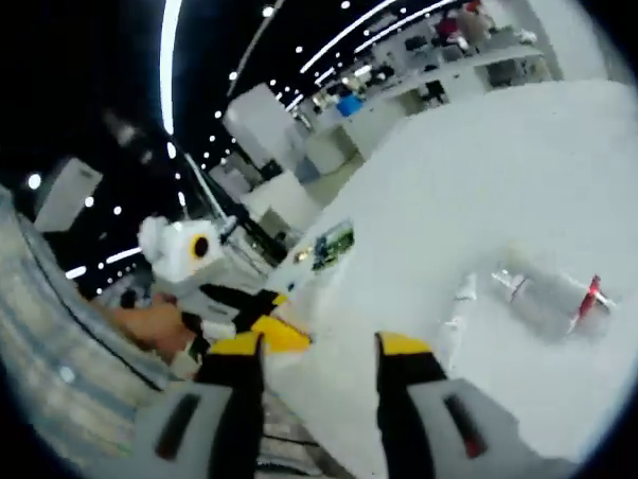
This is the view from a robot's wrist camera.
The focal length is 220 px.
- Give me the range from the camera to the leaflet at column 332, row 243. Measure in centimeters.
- 53 centimeters
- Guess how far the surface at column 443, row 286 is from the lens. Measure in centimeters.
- 25 centimeters
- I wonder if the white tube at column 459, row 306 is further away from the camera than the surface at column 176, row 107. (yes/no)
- No
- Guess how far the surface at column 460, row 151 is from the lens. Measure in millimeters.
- 431 millimeters
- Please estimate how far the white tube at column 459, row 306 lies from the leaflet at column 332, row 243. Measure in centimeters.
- 36 centimeters
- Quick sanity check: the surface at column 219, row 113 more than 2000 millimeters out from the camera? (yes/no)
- Yes
